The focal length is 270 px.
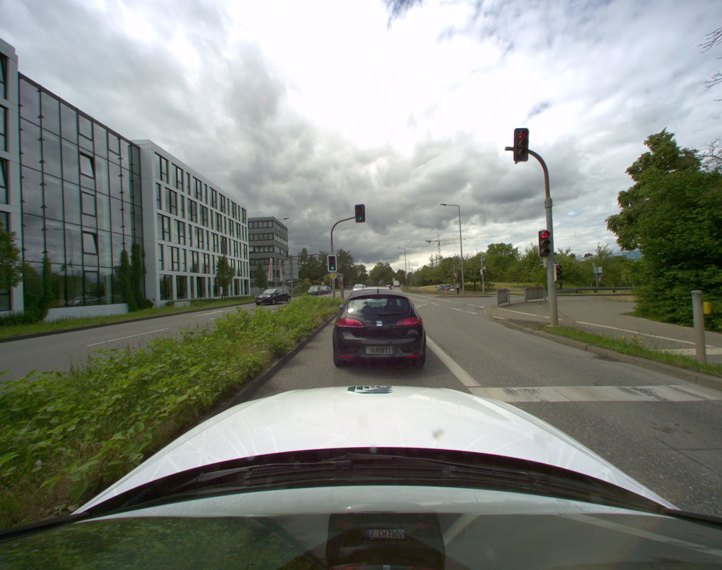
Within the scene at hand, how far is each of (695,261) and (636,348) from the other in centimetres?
725

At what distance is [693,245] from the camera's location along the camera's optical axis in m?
8.47

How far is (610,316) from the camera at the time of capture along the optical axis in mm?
11263

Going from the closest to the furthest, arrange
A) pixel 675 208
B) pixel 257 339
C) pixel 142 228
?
pixel 257 339, pixel 675 208, pixel 142 228

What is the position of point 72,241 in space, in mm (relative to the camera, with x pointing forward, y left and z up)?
(26333, 28635, 3989)

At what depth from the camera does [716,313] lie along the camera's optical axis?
8.13m

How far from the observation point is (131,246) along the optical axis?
30.4 metres

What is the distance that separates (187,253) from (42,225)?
1495 cm

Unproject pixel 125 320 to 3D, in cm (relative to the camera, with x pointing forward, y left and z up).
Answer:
(1272, 1133, -174)

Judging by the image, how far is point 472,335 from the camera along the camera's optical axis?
800 centimetres

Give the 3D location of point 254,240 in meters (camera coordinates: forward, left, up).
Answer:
(73.08, 30.13, 11.44)

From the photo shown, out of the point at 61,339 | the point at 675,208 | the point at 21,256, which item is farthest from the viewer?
the point at 21,256

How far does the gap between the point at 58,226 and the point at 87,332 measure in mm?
19994

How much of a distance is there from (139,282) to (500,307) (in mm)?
35230

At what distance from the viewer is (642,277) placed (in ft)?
35.0

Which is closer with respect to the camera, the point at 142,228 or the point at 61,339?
the point at 61,339

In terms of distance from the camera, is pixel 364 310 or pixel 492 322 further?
pixel 492 322

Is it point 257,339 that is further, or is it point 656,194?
point 656,194

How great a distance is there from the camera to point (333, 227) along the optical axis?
60.6 feet

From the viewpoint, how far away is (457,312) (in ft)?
47.7

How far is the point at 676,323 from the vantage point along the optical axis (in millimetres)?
9208

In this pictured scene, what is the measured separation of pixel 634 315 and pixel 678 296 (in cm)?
246

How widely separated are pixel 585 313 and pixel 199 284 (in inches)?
1684
